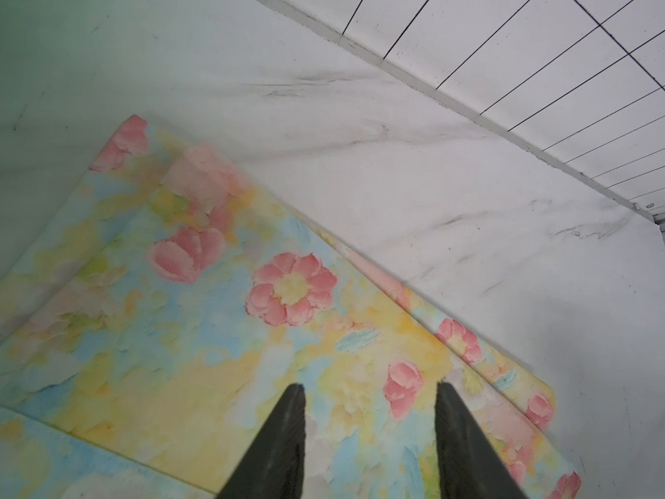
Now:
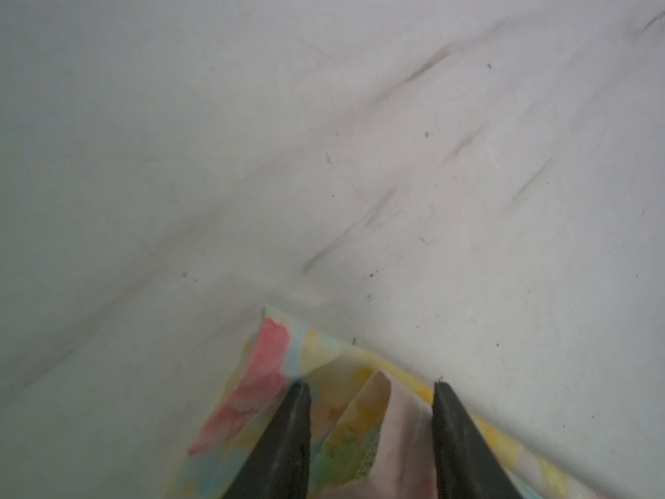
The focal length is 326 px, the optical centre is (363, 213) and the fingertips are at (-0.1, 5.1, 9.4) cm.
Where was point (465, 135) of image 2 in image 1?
[465, 255]
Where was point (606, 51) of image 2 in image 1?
[535, 238]
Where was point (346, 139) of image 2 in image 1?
[418, 240]
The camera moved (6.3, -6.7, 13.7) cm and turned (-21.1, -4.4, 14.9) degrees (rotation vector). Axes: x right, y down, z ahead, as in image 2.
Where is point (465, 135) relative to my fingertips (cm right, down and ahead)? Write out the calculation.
Same point in image 1: (465, 255)
Lens distortion: small, but non-square pixels can throw off triangulation
Depth ~ 13.5 cm
Right of the camera ~ 4.2 cm
Down from the camera ~ -3.0 cm
From the fingertips = (right, down, depth) - fingertips = (4.2, -3.0, 13.5) - (-0.1, 5.1, 9.4) = (4.3, -8.1, 4.1) cm
Between the fingers? no
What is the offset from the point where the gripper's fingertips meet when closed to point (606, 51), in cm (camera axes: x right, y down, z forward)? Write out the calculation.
Same point in image 1: (535, 238)
Lens distortion: small
Corrected for the turn = (535, 238) rotated by (21.1, 4.4, -14.9) degrees = (566, 59)
Parallax in x = 566 - 606 = -40 px
Pixels from centre = 566 - 363 = 203 px
Depth = (focal length * move right - pixels from centre * move ahead) / parallax = (326 * 6.3 - 203 * 13.7) / (-40) = (2053.8 - 2781.1) / (-40) = -727.3 / (-40) = 18.2 cm
Right of the camera ~ 13.5 cm
Down from the camera ~ -8.5 cm
From the fingertips = (right, down, depth) - fingertips = (13.5, -8.5, 18.2) - (-0.1, 5.1, 9.4) = (13.6, -13.6, 8.8) cm
Between the fingers? no
